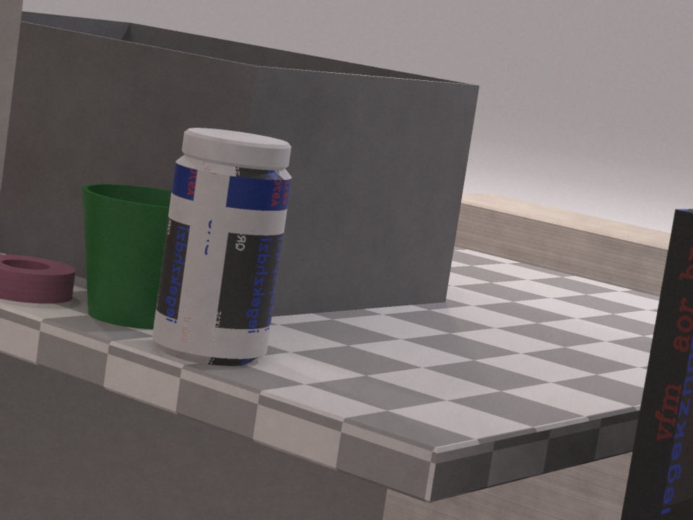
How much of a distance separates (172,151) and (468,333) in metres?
0.249

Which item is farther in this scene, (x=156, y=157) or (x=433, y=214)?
(x=433, y=214)

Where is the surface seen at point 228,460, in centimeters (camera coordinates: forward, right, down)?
(374.7, -24.9, 42.2)

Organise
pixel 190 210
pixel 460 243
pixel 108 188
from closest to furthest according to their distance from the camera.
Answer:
1. pixel 190 210
2. pixel 108 188
3. pixel 460 243

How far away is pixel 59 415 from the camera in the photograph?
390.4 centimetres

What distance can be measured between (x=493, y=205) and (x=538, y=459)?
6.102ft

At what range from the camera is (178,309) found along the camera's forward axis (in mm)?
1040

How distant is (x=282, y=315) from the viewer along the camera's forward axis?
1230 millimetres

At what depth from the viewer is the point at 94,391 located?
4.161 m

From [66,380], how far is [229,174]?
10.763 ft

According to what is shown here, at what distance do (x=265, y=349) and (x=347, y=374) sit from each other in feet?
0.173

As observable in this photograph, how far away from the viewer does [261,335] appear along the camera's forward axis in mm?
1055

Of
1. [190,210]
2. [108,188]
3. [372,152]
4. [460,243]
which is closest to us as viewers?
[190,210]

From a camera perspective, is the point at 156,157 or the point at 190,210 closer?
the point at 190,210

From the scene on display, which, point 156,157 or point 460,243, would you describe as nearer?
point 156,157

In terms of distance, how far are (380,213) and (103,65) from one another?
8.90 inches

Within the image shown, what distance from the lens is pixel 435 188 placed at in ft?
4.403

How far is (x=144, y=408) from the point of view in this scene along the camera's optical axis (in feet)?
13.373

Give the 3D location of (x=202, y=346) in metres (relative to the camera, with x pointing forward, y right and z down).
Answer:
(1.038, -0.084, 0.050)

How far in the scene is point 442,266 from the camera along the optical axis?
1.371 m

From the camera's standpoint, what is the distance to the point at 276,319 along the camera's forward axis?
1214 mm

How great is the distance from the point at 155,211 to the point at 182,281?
7.3 centimetres

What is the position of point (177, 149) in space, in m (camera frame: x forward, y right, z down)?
(1.200, -0.114, -0.074)
